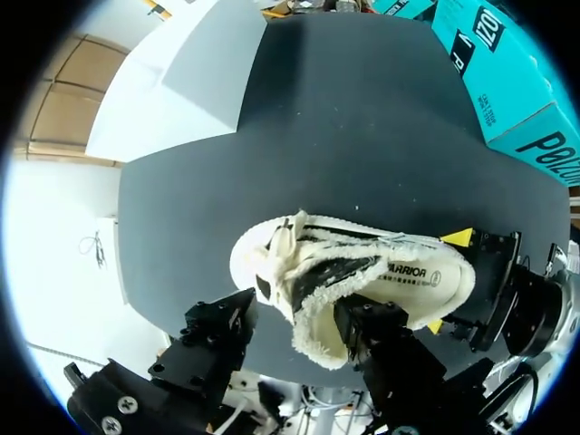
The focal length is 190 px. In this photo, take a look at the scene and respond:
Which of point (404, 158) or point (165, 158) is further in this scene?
point (165, 158)

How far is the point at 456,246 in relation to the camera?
0.487ft

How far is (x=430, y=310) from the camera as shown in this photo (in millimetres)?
142

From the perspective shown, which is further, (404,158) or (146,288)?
(146,288)

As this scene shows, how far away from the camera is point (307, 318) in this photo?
3.16 inches

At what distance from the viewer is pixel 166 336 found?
123.8 centimetres

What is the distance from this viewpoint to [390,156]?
0.623 feet

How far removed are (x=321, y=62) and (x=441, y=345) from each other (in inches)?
17.52

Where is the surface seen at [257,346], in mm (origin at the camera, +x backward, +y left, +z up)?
(-240, 61, -183)

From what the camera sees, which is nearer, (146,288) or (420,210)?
(420,210)

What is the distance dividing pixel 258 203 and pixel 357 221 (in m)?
0.12

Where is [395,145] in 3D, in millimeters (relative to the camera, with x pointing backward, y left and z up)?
(-187, -112, 92)

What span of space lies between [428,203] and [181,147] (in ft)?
1.23

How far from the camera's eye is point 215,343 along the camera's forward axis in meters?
0.07

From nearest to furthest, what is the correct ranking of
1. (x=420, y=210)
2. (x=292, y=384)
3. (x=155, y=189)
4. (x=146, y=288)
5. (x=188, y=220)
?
(x=420, y=210) < (x=188, y=220) < (x=155, y=189) < (x=146, y=288) < (x=292, y=384)

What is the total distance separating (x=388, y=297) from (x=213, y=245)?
0.23 metres

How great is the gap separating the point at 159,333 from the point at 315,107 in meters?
1.94

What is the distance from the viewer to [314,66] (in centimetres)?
20.6

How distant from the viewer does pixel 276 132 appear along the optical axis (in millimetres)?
222

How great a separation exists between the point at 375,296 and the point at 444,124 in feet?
0.76

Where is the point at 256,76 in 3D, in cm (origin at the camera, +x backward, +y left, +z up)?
(-22.8, 6.7, 23.2)

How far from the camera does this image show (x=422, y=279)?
160 mm

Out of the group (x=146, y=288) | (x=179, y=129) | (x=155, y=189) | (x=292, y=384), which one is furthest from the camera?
(x=292, y=384)
